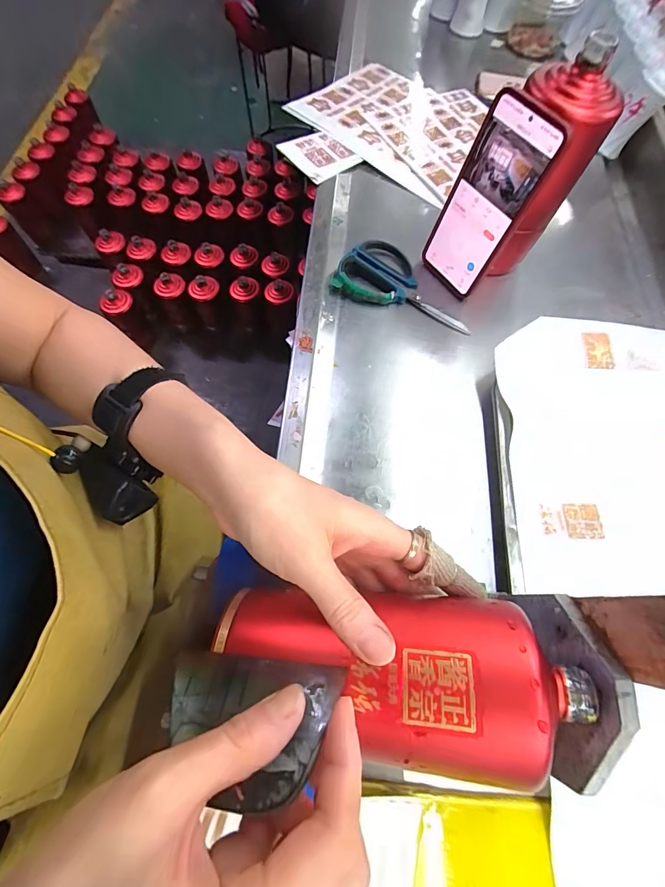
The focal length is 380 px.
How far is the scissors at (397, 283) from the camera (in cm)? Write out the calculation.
Edge pixels: (329, 287), (469, 331)
True span across the view ≈ 16.7 cm
Span in the image = √((469 - 329)² + (331 - 287)²) = 147 px
Depth = focal length × true span / span in the image = 380 × 16.7 / 147 = 43.2 cm
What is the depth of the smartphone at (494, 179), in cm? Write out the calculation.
Edge pixels: (538, 104), (447, 287)
True span across the view ≈ 20.7 cm
Span in the image = √((538 - 447)² + (287 - 104)²) = 204 px
Depth = focal length × true span / span in the image = 380 × 20.7 / 204 = 38.6 cm
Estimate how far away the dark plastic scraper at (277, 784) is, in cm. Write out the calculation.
Edge pixels: (172, 690), (342, 690)
True span across the view ≈ 7.8 cm
Span in the image = 342 - 172 = 170 px
Depth = focal length × true span / span in the image = 380 × 7.8 / 170 = 17.4 cm
